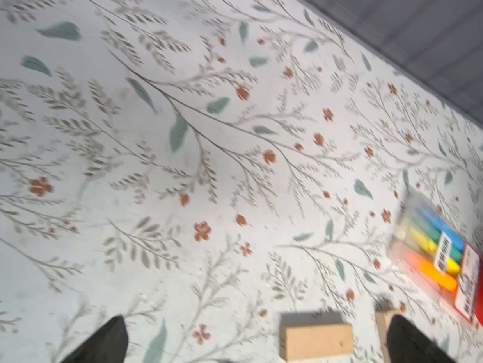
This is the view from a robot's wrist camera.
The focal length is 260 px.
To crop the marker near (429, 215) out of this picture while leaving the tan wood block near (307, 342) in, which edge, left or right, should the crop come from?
Right
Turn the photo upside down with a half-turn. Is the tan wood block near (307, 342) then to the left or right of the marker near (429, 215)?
Right
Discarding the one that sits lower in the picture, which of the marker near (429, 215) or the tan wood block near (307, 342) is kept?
The marker
